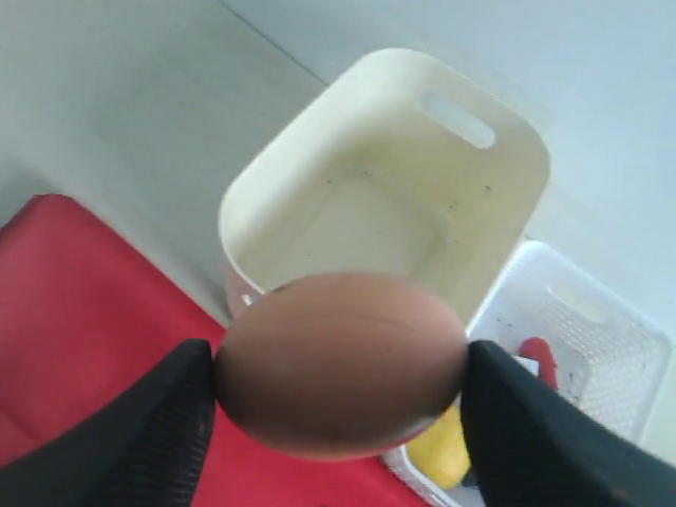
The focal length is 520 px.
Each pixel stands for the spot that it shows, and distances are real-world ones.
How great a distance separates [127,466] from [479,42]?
1.417 ft

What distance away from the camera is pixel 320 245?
0.49m

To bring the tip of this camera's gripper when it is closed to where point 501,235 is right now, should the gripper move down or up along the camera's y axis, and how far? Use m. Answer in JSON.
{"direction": "up", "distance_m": 0.032}

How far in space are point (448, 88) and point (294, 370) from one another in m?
0.38

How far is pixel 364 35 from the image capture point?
0.51 metres

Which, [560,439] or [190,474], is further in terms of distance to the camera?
[190,474]

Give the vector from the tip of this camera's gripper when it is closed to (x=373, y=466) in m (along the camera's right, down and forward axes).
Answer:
(0.027, 0.145, 0.281)

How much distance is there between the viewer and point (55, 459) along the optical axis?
0.230 feet

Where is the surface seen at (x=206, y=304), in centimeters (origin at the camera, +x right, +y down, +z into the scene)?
(-10.9, 6.1, 44.0)

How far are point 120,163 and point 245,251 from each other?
148mm

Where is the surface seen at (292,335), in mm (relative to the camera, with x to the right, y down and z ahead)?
(-9, 21, 108)

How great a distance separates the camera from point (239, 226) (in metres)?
0.39

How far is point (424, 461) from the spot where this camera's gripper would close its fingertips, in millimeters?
288

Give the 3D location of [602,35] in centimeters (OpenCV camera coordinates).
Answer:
(18.6, -13.8, 36.7)

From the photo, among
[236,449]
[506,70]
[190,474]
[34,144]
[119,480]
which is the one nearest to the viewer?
[119,480]

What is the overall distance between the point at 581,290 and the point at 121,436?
1.431 ft

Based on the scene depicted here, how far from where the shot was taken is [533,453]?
83mm

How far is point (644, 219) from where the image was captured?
17.60 inches

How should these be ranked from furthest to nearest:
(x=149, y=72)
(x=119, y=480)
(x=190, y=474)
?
(x=149, y=72)
(x=190, y=474)
(x=119, y=480)

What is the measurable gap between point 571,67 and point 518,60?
42 millimetres

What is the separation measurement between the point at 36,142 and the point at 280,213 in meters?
0.23

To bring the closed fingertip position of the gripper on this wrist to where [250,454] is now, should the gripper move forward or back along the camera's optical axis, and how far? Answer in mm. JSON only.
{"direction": "forward", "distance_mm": 273}

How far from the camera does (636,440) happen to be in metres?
0.38

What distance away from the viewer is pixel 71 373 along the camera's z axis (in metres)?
0.39

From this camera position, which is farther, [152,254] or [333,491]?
[152,254]

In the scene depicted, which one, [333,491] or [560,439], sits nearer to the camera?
[560,439]

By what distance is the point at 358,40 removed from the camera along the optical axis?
1.683ft
